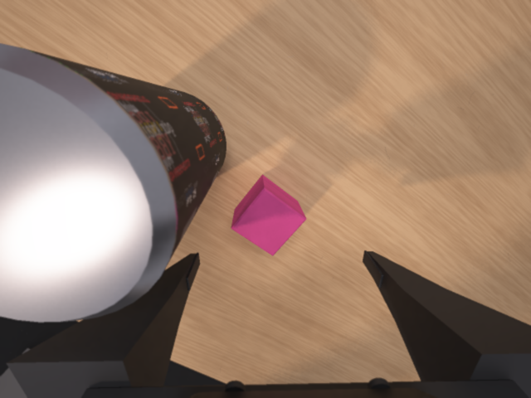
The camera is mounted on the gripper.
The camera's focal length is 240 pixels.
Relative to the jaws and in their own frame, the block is 0.3 inches left, 0.5 inches up and 1.0 inches forward.
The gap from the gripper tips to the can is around 3.9 inches.
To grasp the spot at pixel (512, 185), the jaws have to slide right.
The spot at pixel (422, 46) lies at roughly 6.0 inches from the camera.
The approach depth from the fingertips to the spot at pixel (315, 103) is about 2.5 inches.
